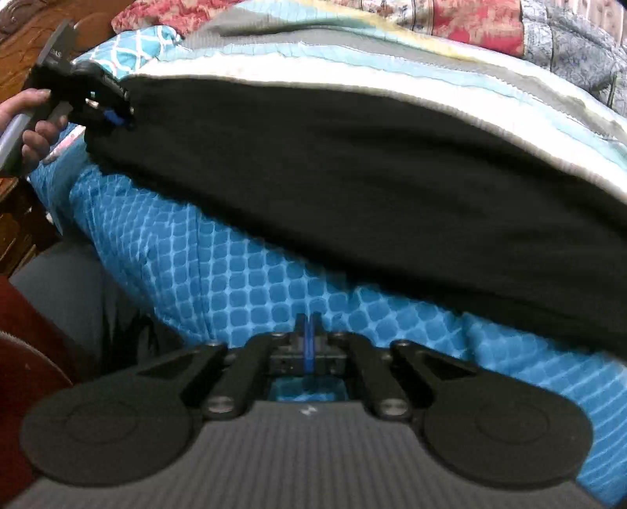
How much further from the camera does the surface at <506, 98> appear to be than the surface at <159, 246>?
(A) 90 mm
(B) 44 mm
(C) 63 mm
(D) 31 mm
A
What's the range from the camera to the surface at <417, 94>?
(A) 80 mm
(B) 304 mm
(C) 156 mm
B
What depth does the camera see the surface at <436, 405> at?
(A) 82 mm
(B) 55 mm
B
Which one is closer to the lens, the surface at <418, 467> or the surface at <176, 235>, in this image?
(A) the surface at <176, 235>
(B) the surface at <418, 467>
B
